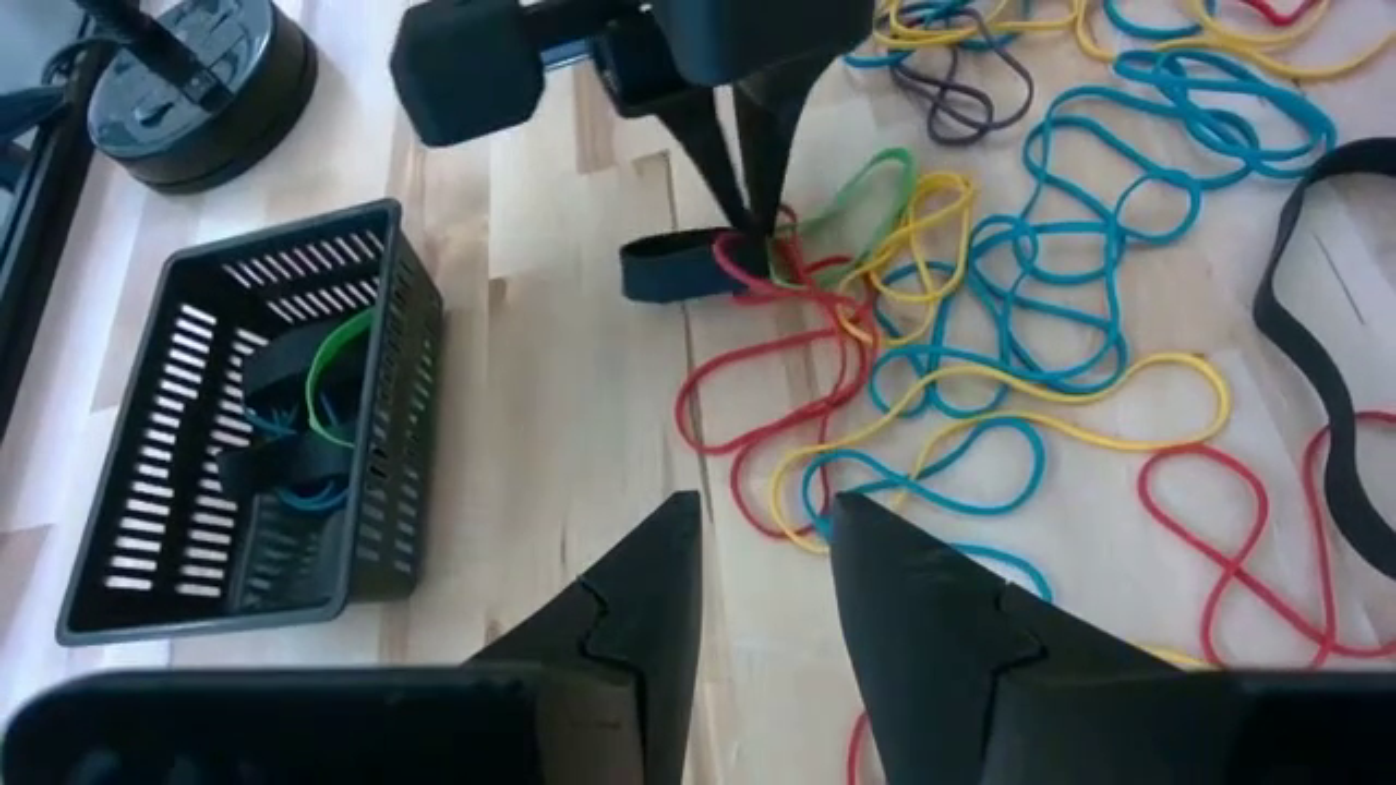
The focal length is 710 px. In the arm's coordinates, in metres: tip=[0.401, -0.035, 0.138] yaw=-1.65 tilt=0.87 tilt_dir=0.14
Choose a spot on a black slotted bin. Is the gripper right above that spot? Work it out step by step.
Black slotted bin: at (201, 563)
Going straight down, the gripper lands at: (839, 647)
Offset right in the image ≈ -0.239 m
Offset up in the image ≈ 0.035 m
Image right, in the arm's axes = (cos(yaw), sin(yaw)) = (cos(-1.65), sin(-1.65)) = (-0.079, -0.997)
Image up, in the arm's axes = (-sin(yaw), cos(yaw)) = (0.997, -0.079)
Move = offset right × image right + offset up × image up = -0.239 × (-0.079, -0.997) + 0.035 × (0.997, -0.079) = (0.054, 0.236) m
Goal = tip + move = (0.401, -0.035) + (0.054, 0.236) = (0.455, 0.201) m
Length of the move = √(0.054² + 0.236²) = 0.242 m
Lined up (within 0.02 m)? 0.242 ≥ 0.02, so no
